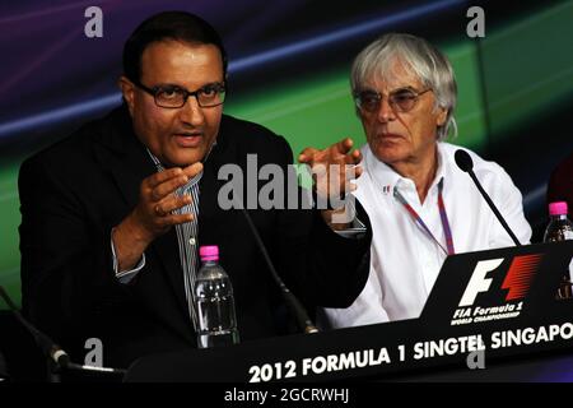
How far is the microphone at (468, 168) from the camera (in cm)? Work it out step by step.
Edges: (458, 149), (515, 245)
Actual span parallel to the image plane: about 28.8 cm
Apparent span = sqrt((515 - 458)^2 + (245 - 149)^2) = 112 px
Focal length: about 2400 px
Depth = focal length * actual span / apparent span = 2400 * 28.8 / 112 = 617.1 cm
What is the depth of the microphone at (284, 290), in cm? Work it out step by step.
Edges: (242, 211), (315, 332)
Actual span parallel to the image plane: about 29.9 cm
Apparent span = sqrt((315 - 242)^2 + (332 - 211)^2) = 141 px
Depth = focal length * actual span / apparent span = 2400 * 29.9 / 141 = 508.9 cm
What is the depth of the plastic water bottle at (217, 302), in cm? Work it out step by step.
Edges: (212, 245), (219, 346)
Actual span parallel to the image plane: about 25.9 cm
Apparent span = sqrt((219 - 212)^2 + (346 - 245)^2) = 101 px
Depth = focal length * actual span / apparent span = 2400 * 25.9 / 101 = 615.4 cm
